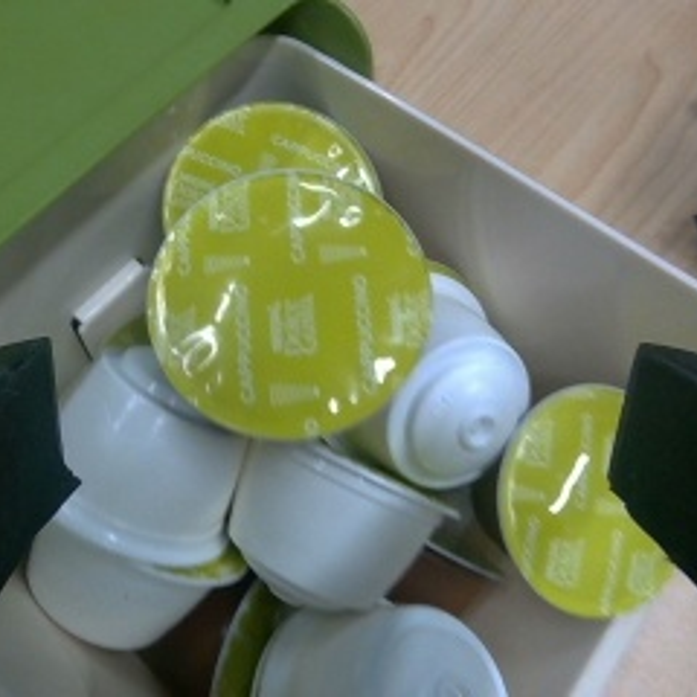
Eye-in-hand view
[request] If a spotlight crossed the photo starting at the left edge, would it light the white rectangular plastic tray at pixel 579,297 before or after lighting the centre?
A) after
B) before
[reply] A)
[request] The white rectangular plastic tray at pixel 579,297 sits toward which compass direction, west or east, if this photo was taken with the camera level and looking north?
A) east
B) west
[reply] A)
